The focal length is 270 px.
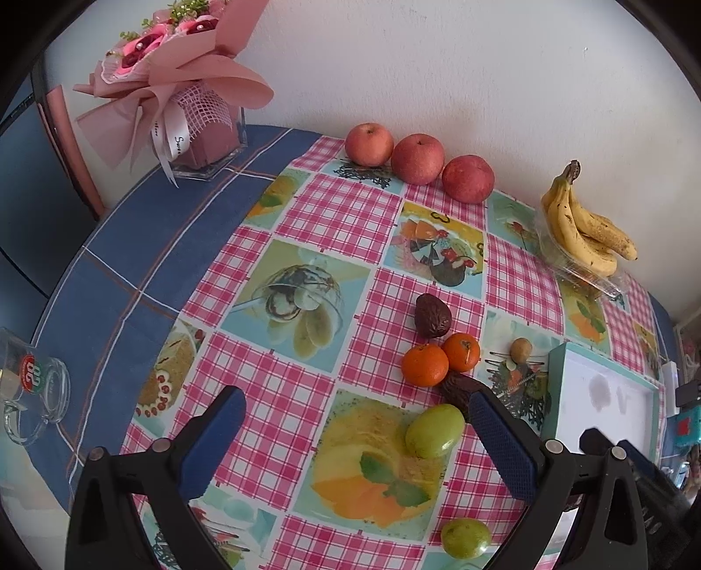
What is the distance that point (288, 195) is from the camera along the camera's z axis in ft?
1.015

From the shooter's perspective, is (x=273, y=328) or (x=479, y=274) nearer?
(x=273, y=328)

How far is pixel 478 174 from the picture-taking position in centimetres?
30.3

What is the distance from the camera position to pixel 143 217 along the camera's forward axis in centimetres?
28.6

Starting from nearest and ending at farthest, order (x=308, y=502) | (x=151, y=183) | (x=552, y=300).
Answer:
(x=308, y=502)
(x=552, y=300)
(x=151, y=183)

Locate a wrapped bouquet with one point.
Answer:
(175, 88)

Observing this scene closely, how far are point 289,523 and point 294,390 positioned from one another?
11.6 cm

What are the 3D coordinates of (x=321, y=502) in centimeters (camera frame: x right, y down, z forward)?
(-2.7, 15.3, 17.3)

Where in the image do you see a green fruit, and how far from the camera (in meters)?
(434, 432), 0.177 meters

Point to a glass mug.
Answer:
(35, 395)

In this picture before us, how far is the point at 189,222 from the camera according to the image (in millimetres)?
285

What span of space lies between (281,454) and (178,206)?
1.113ft

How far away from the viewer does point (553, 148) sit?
281 mm

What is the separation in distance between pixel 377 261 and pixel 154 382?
0.259 m

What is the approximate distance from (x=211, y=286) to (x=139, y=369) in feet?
0.384

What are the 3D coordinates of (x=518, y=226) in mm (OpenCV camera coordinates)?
(251, -126, 347)

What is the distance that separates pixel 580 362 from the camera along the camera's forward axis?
240 millimetres

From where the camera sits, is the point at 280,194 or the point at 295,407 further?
the point at 280,194

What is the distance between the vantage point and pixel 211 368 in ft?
0.696

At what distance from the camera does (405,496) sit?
18.0cm
